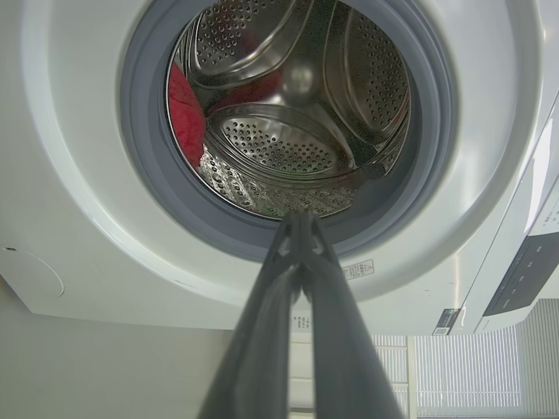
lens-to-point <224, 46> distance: 60.9 centimeters
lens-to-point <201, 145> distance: 54.2 centimeters
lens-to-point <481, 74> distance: 24.4 centimeters
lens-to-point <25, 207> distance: 38.1 centimeters
